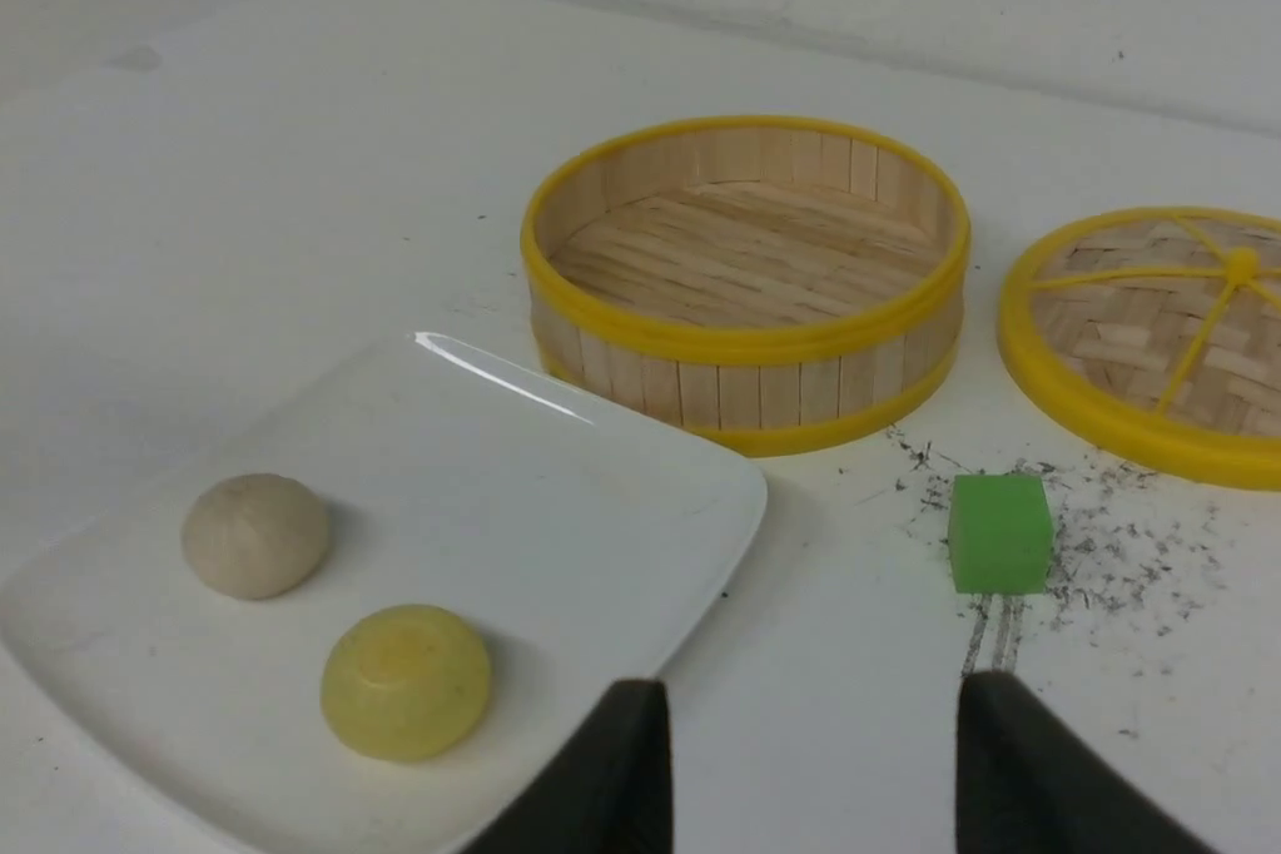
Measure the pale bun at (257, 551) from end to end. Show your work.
True size ≈ 4.6 cm
Opposite edges: (257, 473), (257, 600)
Apparent size = 600 - 473 = 127 px
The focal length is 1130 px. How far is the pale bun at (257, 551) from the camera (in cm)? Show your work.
Distance = focal length * true size / apparent size = 1130 * 4.6 / 127 = 40.9 cm
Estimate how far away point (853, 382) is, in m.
0.46
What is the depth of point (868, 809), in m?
0.35
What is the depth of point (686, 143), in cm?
56.2
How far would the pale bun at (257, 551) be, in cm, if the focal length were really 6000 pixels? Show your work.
Distance = focal length * true size / apparent size = 6000 * 4.6 / 127 = 217.3 cm
